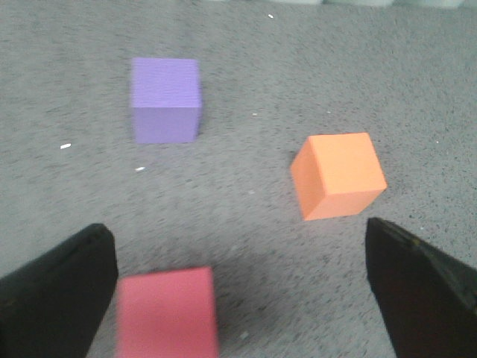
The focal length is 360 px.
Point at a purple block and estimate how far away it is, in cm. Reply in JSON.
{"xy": [166, 100], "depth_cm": 32.8}
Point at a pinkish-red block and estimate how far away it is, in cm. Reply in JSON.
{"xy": [166, 309], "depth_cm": 24.3}
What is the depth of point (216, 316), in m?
0.300
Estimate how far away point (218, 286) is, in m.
0.312
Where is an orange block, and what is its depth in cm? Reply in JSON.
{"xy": [337, 171], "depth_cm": 32.0}
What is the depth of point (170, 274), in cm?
25.3
